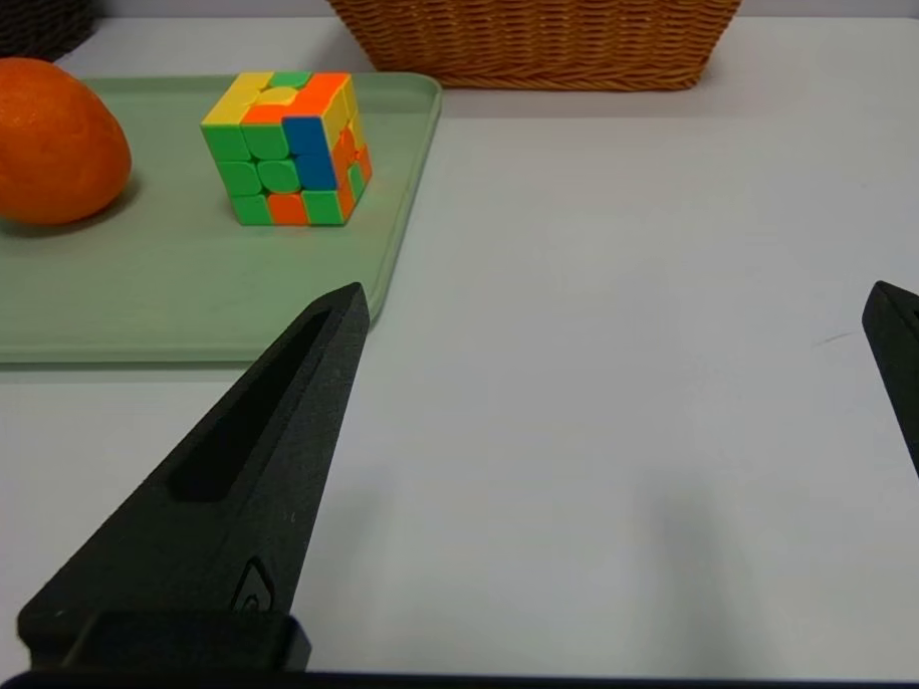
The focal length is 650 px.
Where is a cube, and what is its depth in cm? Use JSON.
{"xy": [282, 130], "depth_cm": 28.9}
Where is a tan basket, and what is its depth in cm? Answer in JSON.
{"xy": [500, 27], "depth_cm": 41.0}
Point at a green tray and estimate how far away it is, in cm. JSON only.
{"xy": [153, 283], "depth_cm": 29.4}
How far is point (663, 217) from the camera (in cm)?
33.6
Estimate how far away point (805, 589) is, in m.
0.191
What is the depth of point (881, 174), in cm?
36.8
